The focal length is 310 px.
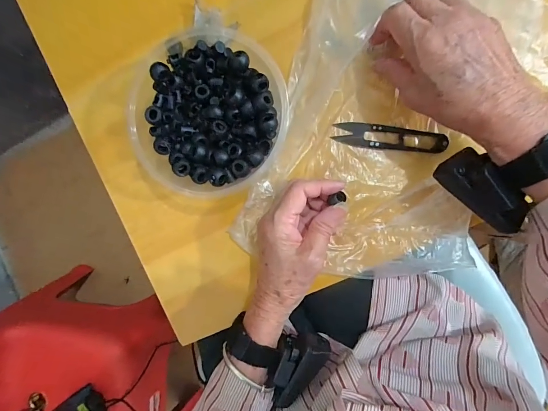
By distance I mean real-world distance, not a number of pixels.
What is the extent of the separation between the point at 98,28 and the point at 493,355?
613mm

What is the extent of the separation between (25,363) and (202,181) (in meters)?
0.635

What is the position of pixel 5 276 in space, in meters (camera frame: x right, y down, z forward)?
(-0.834, 0.221, 0.941)

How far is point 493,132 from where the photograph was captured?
21.6 centimetres

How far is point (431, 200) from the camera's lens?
0.291 m

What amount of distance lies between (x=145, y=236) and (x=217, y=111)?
0.162m

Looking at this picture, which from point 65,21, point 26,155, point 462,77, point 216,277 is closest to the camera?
point 462,77

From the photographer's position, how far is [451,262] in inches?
11.01

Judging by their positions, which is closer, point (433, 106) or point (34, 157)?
point (433, 106)

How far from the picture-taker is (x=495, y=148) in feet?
0.717

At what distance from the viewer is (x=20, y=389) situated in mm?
607

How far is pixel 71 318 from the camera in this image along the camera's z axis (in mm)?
710

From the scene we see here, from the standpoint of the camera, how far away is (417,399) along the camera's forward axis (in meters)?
0.246

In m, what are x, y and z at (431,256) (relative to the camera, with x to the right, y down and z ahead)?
(0.144, 0.047, 0.287)

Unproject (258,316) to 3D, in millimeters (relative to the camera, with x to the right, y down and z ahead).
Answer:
(-14, 100, 278)

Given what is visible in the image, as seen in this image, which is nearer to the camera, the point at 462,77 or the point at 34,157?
the point at 462,77

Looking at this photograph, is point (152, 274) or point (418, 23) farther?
point (152, 274)

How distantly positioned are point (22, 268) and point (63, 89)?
0.904 meters

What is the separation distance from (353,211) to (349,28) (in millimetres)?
162

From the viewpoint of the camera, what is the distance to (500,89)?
212mm

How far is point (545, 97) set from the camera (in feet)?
0.687

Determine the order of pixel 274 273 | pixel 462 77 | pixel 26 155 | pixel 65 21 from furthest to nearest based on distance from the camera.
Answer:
1. pixel 26 155
2. pixel 65 21
3. pixel 274 273
4. pixel 462 77

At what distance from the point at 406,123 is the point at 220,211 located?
0.206 m
